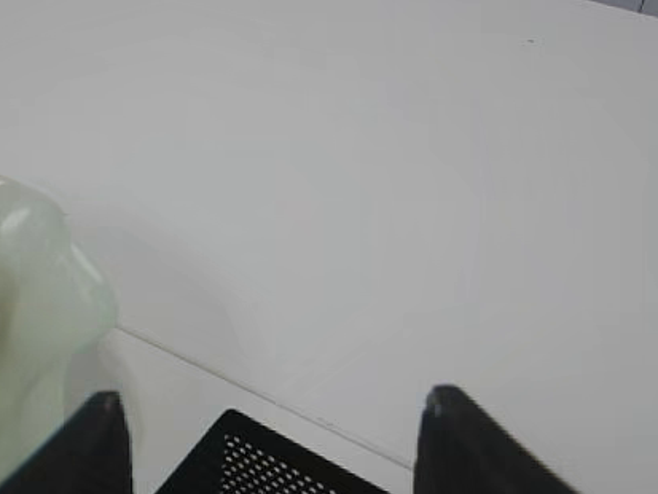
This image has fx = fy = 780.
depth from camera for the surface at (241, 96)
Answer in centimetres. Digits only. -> 53.5
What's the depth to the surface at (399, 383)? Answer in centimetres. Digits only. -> 34.4
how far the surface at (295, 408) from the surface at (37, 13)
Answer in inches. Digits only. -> 17.0
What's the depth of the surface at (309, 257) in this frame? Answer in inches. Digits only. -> 16.0
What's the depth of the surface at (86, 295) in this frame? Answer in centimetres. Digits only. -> 29.5
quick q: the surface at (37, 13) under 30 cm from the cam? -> No.
